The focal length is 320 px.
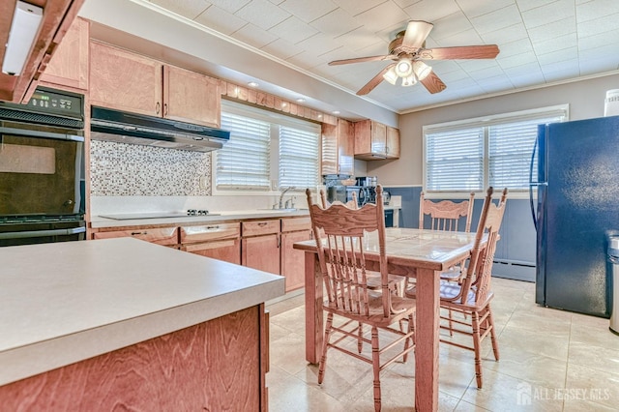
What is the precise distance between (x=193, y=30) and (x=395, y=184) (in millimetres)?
3906

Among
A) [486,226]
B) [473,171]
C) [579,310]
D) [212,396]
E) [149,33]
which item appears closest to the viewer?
[212,396]

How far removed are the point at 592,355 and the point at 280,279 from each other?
2588 mm

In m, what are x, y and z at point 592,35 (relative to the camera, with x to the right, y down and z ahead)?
(2.59, -1.56, 2.92)

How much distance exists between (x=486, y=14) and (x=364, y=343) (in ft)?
9.13

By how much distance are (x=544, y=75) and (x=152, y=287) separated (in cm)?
484

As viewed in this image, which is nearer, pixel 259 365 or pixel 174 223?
pixel 259 365

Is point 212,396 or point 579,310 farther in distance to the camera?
point 579,310

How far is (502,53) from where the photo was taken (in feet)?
10.8

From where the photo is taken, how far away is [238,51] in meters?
3.03

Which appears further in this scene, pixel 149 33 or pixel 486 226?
pixel 149 33

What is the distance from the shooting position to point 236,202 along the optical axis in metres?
3.75

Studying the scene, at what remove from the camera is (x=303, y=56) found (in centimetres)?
335

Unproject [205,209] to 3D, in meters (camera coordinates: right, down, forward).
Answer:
(-1.13, 0.04, 3.47)

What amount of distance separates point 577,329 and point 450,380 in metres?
1.56

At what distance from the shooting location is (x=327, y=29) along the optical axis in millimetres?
2820

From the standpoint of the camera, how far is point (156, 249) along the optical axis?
1.17 metres

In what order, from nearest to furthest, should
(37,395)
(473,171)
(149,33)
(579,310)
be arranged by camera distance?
1. (37,395)
2. (149,33)
3. (579,310)
4. (473,171)

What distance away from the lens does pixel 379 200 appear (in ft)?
4.94

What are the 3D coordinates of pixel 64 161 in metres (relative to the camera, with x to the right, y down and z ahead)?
(-1.57, -0.29, 2.04)

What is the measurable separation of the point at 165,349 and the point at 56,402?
0.54 feet

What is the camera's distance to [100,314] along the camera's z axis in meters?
0.53

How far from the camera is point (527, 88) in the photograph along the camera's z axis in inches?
168
